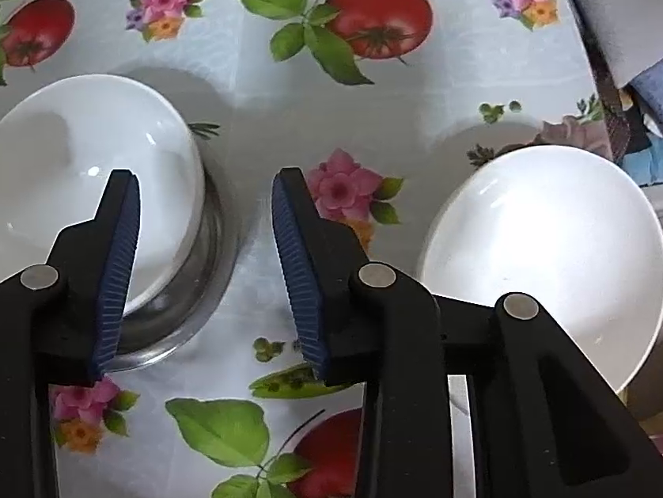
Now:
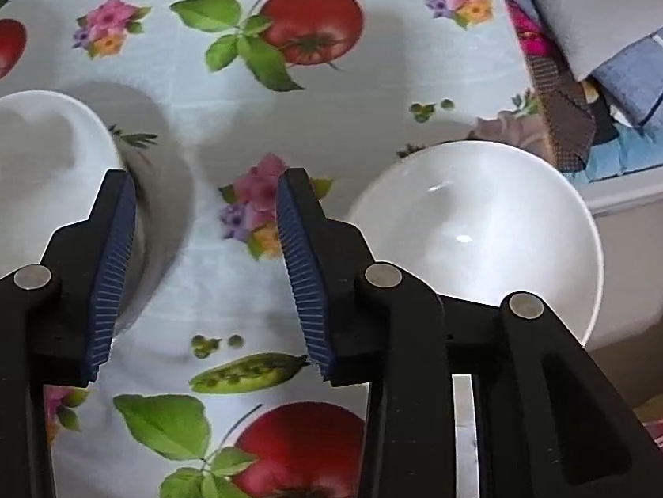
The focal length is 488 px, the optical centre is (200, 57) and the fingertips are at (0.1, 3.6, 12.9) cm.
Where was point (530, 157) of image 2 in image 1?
[604, 162]
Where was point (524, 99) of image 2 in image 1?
[589, 104]
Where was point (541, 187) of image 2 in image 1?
[612, 194]
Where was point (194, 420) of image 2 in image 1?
[252, 426]
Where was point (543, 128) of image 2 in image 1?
[606, 135]
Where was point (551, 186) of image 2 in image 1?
[622, 193]
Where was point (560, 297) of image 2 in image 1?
[625, 304]
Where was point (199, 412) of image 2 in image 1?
[258, 417]
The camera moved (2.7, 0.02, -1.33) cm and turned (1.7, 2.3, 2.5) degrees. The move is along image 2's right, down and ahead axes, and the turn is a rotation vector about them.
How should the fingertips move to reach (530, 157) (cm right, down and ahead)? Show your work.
Same point in image 1: (604, 162)
Lens distortion: too large to triangulate
Depth by eye ~ 15.9 cm
Right of the camera ~ 13.1 cm
Down from the camera ~ 4.0 cm
From the fingertips = (right, down, depth) - fingertips = (13.1, 4.0, 15.9) - (0.1, 3.6, 12.9) = (13.0, 0.4, 3.0) cm
Would closing now pinch that exact spot? no
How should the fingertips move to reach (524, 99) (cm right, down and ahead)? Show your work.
Same point in image 1: (589, 104)
Lens distortion: too large to triangulate
Depth by eye ~ 22.4 cm
Right of the camera ~ 17.8 cm
Down from the camera ~ 2.3 cm
From the fingertips = (right, down, depth) - fingertips = (17.8, 2.3, 22.4) - (0.1, 3.6, 12.9) = (17.7, -1.3, 9.5) cm
Would closing now pinch that exact spot? no
